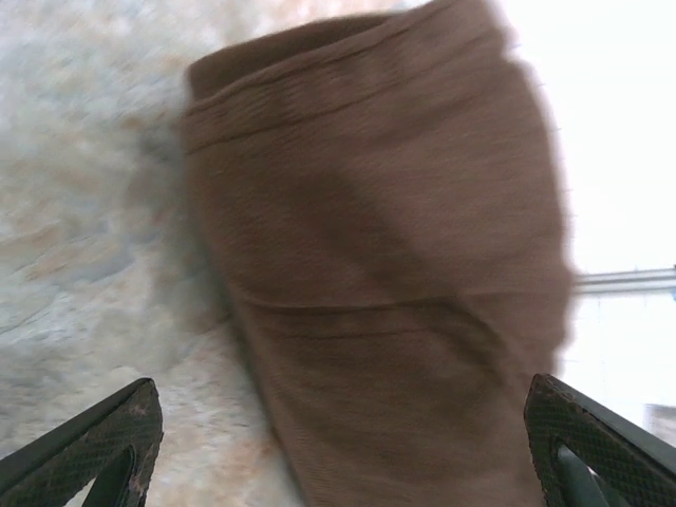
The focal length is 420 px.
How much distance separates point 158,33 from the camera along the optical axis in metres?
0.144

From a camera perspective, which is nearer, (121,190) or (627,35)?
(121,190)

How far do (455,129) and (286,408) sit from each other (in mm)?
101

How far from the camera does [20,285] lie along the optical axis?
3.98 inches

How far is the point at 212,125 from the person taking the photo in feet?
0.336

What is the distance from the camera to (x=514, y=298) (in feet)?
0.352

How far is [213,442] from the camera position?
0.476 ft

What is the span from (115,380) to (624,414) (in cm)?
87.1

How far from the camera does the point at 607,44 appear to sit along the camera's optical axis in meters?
0.425

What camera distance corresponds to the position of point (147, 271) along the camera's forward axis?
0.131 metres

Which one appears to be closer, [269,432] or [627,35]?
[269,432]

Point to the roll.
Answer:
(380,265)

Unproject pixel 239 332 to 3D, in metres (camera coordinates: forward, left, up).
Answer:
(0.161, 0.038, -0.029)

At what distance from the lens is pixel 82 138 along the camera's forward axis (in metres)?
0.118

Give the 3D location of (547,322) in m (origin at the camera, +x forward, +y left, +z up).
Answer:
(0.113, -0.058, -0.018)

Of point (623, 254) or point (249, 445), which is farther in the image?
point (623, 254)

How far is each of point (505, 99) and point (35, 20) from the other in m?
0.125

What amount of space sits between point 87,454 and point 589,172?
0.677m
